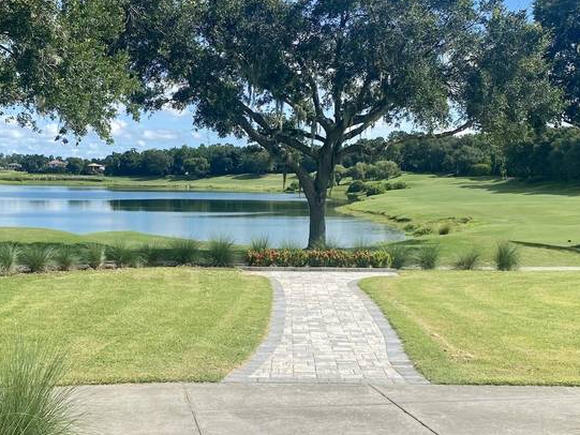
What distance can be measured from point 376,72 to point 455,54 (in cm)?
230

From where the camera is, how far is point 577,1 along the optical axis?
25628 mm

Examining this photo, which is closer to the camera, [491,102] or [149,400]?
[149,400]

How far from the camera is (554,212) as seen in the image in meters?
42.2

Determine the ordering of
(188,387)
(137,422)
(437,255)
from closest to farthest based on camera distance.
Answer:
(137,422) < (188,387) < (437,255)

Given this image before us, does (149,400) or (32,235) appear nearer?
(149,400)

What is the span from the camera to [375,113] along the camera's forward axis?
68.1 feet

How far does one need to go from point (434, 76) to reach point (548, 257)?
21.6 feet

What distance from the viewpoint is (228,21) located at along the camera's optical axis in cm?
1876

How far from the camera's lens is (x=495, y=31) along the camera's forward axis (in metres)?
19.6

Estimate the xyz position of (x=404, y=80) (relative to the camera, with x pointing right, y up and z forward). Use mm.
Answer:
(2991, 3545, 18596)

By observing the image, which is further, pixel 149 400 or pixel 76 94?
pixel 76 94

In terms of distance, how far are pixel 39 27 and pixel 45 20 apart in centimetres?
11

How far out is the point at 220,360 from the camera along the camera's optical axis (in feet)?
25.1

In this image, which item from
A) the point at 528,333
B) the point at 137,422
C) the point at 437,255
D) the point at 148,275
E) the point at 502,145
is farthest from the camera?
the point at 502,145

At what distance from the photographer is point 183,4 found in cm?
1678

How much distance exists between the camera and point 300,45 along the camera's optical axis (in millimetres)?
19777

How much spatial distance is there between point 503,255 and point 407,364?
1025cm

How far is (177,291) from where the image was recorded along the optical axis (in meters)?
12.5

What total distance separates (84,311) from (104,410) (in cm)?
486

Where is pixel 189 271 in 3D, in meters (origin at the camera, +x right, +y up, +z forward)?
(-2.13, -1.16, 15.21)

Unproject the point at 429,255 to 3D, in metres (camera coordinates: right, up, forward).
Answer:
(3.42, -0.94, 17.33)

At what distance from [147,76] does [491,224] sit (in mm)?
22437
